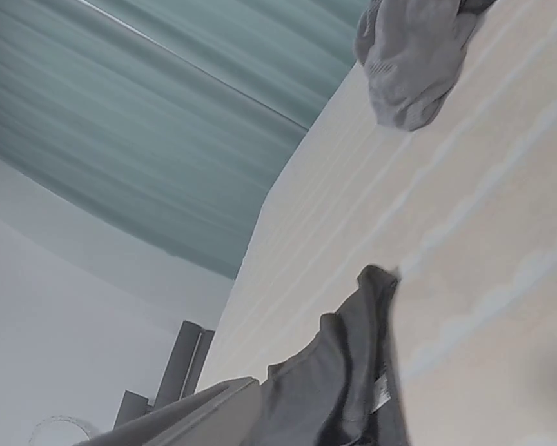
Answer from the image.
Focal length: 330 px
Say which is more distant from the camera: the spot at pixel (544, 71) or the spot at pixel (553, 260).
Measured from the camera, the farther of the spot at pixel (544, 71) and the spot at pixel (553, 260) is the spot at pixel (544, 71).

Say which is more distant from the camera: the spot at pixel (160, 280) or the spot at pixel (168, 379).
Measured from the camera, the farther of the spot at pixel (160, 280) and the spot at pixel (168, 379) is the spot at pixel (160, 280).

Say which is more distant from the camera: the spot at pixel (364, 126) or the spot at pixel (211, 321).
Measured from the camera, the farther of the spot at pixel (364, 126) and the spot at pixel (211, 321) is the spot at pixel (211, 321).

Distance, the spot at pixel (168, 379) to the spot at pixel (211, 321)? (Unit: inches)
Straight-line distance, the spot at pixel (168, 379) to the spot at pixel (211, 321): 22 in.

